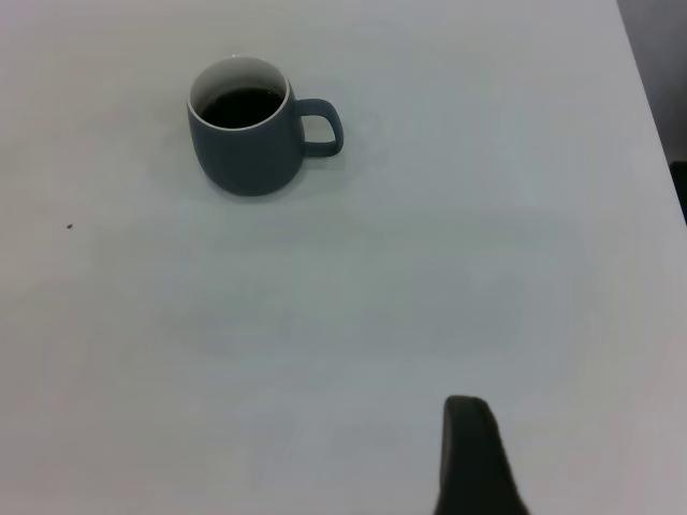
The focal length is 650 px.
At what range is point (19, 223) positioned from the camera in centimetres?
55.5

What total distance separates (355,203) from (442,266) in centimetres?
9.4

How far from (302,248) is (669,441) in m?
0.308

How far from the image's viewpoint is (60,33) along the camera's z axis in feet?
2.181

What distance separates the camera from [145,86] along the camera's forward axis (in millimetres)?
631

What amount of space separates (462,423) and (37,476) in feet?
1.404

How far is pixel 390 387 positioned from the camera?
0.484 metres

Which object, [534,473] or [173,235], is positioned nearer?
[534,473]

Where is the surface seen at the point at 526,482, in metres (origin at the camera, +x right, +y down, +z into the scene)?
(0.130, 0.151, 0.452)

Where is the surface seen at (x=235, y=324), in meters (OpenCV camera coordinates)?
(-0.080, 0.048, 0.510)

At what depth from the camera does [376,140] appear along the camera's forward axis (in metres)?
0.599

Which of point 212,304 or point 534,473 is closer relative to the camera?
point 534,473

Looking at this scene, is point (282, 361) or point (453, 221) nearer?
point (282, 361)

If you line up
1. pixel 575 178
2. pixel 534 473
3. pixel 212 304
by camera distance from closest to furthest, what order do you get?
pixel 534 473, pixel 212 304, pixel 575 178

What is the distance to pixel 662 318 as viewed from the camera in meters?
0.513

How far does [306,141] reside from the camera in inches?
23.59

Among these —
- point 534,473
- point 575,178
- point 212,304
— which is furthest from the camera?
point 575,178

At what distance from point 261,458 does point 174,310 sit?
0.449 ft

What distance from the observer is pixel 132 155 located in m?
0.590

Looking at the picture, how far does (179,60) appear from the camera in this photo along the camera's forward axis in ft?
2.124

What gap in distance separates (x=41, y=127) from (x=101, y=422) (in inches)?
11.53

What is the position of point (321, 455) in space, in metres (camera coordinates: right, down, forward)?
(-0.011, 0.136, 0.461)

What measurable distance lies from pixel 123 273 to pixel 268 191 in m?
0.138
